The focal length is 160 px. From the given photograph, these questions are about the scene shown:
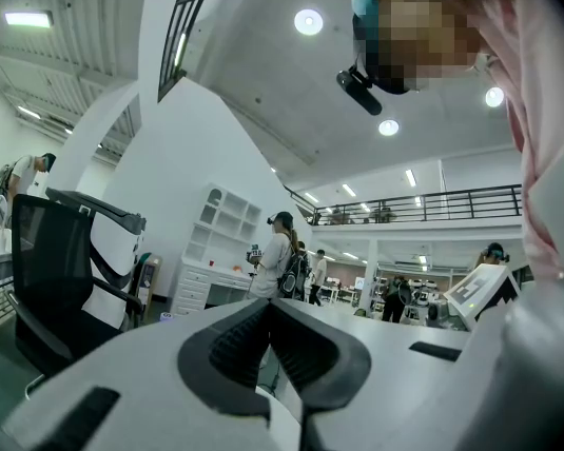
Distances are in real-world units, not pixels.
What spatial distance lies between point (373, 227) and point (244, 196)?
12.494 feet

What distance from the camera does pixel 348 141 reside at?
5.262 metres

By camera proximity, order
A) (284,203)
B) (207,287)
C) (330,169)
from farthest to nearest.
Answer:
(330,169) → (284,203) → (207,287)

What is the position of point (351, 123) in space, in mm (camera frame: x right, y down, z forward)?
(2355, -3319, 4524)

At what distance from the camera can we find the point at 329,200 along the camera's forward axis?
24.417 ft

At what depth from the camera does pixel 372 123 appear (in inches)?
165.79

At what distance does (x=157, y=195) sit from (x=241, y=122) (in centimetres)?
500.6

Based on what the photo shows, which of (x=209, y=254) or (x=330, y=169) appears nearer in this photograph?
(x=209, y=254)

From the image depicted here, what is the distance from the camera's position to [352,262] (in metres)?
6.368

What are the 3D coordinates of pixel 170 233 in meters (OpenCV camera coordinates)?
(-1.524, 0.118, 1.869)

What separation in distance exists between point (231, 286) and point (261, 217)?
1306mm

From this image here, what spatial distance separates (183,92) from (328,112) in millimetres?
4260

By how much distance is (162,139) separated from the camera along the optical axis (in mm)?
1770

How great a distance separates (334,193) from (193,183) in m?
6.271

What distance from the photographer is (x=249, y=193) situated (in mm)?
2681

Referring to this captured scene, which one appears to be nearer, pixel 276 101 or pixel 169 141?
pixel 169 141

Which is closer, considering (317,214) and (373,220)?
(373,220)

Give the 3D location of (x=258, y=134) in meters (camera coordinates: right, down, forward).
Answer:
(-0.872, -3.640, 5.723)

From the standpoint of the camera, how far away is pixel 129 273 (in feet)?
2.645

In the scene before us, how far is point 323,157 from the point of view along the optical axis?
6353 millimetres

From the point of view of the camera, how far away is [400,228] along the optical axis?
379.9cm

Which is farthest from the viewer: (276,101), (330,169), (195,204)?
(330,169)

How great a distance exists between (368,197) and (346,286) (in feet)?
12.802
